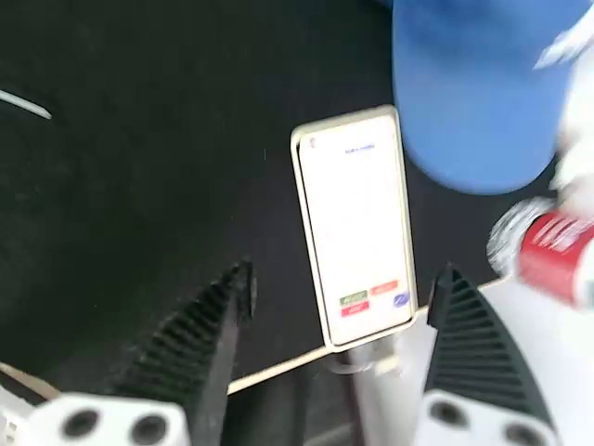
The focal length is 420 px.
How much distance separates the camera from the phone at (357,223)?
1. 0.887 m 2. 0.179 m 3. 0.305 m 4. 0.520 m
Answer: 3. 0.305 m
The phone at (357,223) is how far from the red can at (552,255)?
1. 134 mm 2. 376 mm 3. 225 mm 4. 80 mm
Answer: 1. 134 mm
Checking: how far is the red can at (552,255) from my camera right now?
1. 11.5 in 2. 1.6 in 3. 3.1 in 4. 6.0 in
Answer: 1. 11.5 in
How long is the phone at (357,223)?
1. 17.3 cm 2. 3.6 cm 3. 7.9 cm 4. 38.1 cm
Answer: 1. 17.3 cm
